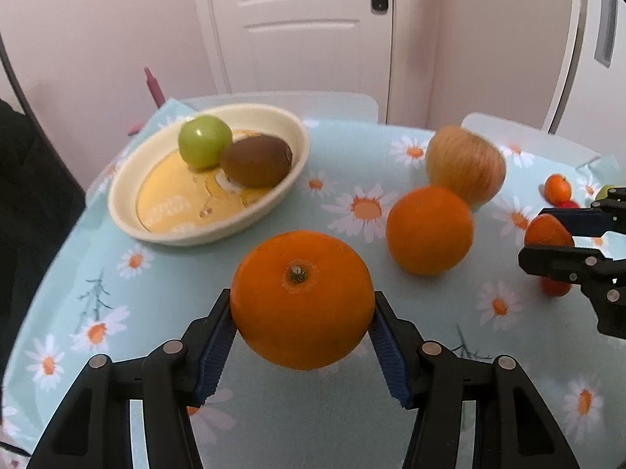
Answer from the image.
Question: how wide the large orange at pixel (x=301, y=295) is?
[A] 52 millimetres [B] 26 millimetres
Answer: A

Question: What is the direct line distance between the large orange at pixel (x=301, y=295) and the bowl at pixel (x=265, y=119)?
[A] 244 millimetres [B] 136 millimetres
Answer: A

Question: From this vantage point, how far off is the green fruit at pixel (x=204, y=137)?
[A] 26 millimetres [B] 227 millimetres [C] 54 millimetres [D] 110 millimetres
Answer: B

